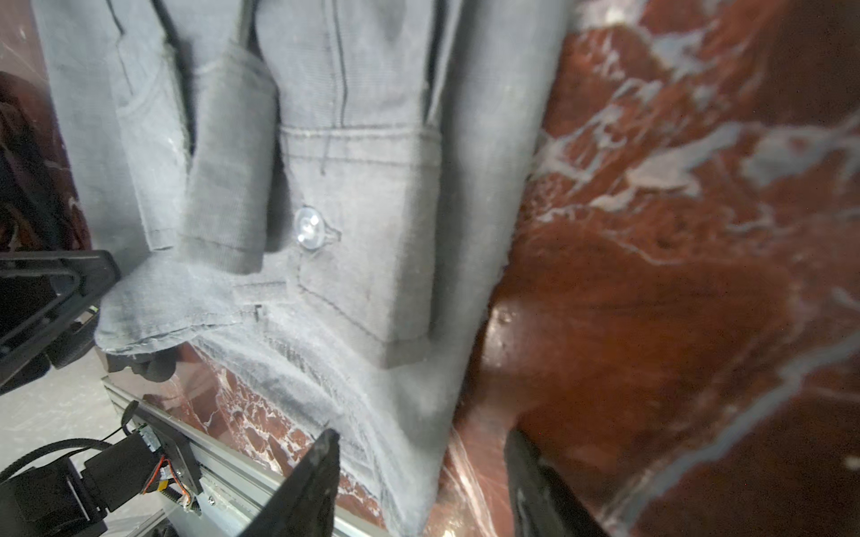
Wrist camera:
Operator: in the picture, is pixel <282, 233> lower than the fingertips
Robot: No
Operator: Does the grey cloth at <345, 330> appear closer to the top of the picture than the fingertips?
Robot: Yes
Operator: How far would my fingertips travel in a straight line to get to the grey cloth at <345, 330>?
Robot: About 43 millimetres
